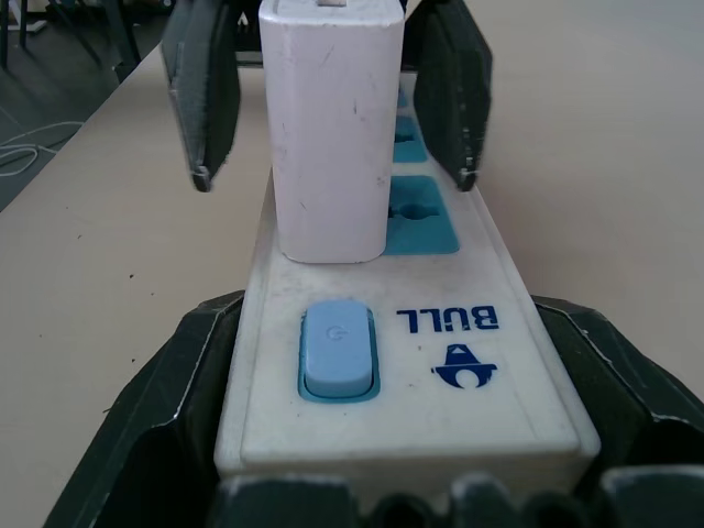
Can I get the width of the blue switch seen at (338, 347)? roughly 0.012 meters
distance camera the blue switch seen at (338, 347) roughly 0.070 meters
